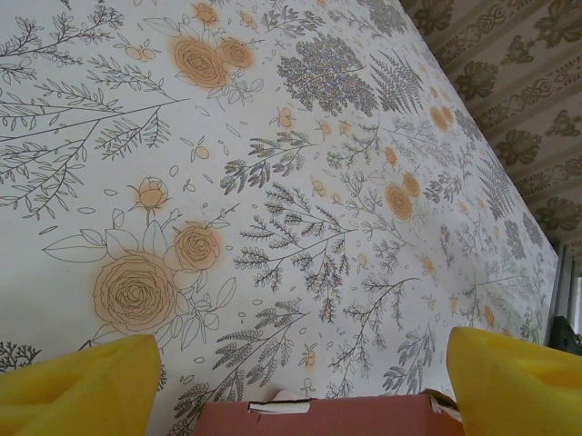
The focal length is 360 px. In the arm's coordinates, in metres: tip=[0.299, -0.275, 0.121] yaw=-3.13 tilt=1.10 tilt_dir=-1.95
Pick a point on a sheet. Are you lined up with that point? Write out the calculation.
Sheet: pixel (261, 185)
Where the gripper would land if lowered straight down: (169, 381)
Error right in the picture: about 0.044 m
Error up in the picture: about 0.127 m
Picture right, in the arm's axes = (cos(yaw), sin(yaw)) = (cos(-3.13), sin(-3.13)) = (-1.000, -0.012)
Picture up, in the arm's axes = (-sin(yaw), cos(yaw)) = (0.012, -1.000)
Move = error right * picture right + error up * picture up = 0.044 * (-1.000, -0.012) + 0.127 * (0.012, -1.000) = (-0.042, -0.128) m
Target = tip + move = (0.299, -0.275) + (-0.042, -0.128) = (0.257, -0.403) m
Length of the move = sqrt((-0.042)^2 + (-0.128)^2) = 0.135 m
Lined up (within 0.02 m)? 0.135 >= 0.02, so no
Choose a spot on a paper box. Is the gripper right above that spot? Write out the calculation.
Paper box: pixel (406, 415)
Where the gripper would land if lowered straight down: (169, 381)
Error right in the picture: about 0.025 m
Error up in the picture: about -0.016 m
Picture right, in the arm's axes = (cos(yaw), sin(yaw)) = (cos(-3.13), sin(-3.13)) = (-1.000, -0.012)
Picture up, in the arm's axes = (-sin(yaw), cos(yaw)) = (0.012, -1.000)
Move = error right * picture right + error up * picture up = 0.025 * (-1.000, -0.012) + (-0.016) * (0.012, -1.000) = (-0.025, 0.016) m
Target = tip + move = (0.299, -0.275) + (-0.025, 0.016) = (0.274, -0.259) m
Length of the move = sqrt((-0.025)^2 + 0.016^2) = 0.030 m
Lined up (within 0.02 m)? 0.030 >= 0.02, so no
